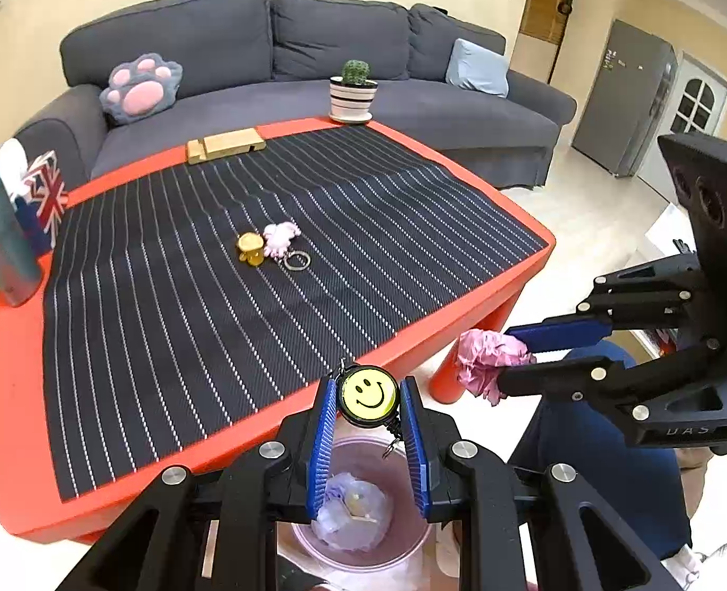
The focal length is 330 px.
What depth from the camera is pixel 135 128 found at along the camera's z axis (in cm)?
67.2

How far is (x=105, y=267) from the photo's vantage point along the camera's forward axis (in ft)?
0.858

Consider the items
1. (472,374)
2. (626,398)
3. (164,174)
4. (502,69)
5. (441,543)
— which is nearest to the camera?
(626,398)

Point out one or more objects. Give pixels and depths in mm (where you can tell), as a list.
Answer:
- black striped mat [206, 277]: 276 mm
- grey sofa [364, 41]: 1062 mm
- yellow smiley badge [368, 393]: 118 mm
- yellow-and-pink keychain [271, 247]: 297 mm
- pink trash bin [359, 551]: 451 mm
- red table [116, 500]

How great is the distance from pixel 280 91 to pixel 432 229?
88.7 cm

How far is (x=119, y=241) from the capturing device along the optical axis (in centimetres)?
29.9

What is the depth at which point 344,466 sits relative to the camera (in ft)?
1.743

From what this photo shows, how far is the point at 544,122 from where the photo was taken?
4.289 ft

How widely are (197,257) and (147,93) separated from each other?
864mm

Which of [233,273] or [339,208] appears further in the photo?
[339,208]

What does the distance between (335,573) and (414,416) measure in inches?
23.85

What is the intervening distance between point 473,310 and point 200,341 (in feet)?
0.790

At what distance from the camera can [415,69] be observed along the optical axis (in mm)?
1268

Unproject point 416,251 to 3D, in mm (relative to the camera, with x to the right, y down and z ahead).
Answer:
(55, -46, 334)

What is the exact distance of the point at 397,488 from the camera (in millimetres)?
508

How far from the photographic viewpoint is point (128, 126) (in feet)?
2.263

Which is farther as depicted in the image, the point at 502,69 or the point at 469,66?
the point at 502,69

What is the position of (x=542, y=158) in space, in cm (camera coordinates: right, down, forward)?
(98.5, -77.2, 149.9)
